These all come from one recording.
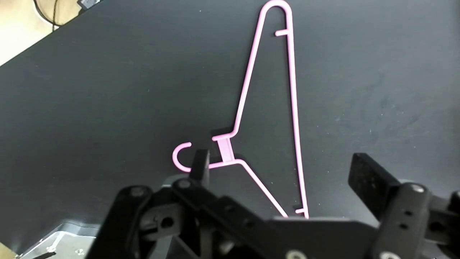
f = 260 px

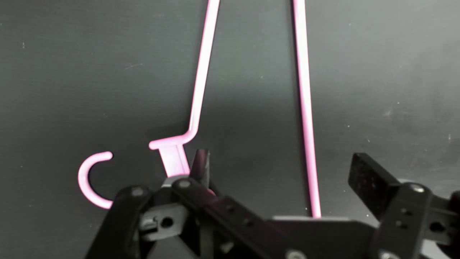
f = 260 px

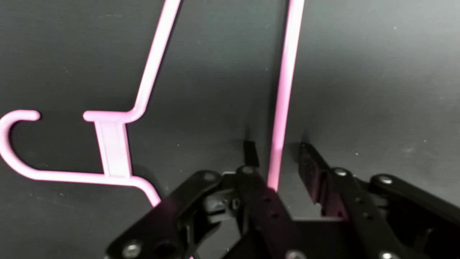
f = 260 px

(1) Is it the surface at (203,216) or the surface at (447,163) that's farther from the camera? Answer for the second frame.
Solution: surface at (447,163)
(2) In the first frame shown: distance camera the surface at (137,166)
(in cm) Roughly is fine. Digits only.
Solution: 43
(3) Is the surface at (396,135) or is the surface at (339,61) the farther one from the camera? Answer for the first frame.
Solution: surface at (396,135)
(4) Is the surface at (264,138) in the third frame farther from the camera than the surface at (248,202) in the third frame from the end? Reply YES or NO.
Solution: NO
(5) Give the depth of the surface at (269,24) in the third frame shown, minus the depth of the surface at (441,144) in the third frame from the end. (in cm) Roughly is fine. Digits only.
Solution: -27
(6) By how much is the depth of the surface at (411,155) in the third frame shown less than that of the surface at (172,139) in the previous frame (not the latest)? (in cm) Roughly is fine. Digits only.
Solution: 4
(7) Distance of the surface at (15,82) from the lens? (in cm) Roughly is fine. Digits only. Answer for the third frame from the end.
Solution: 36
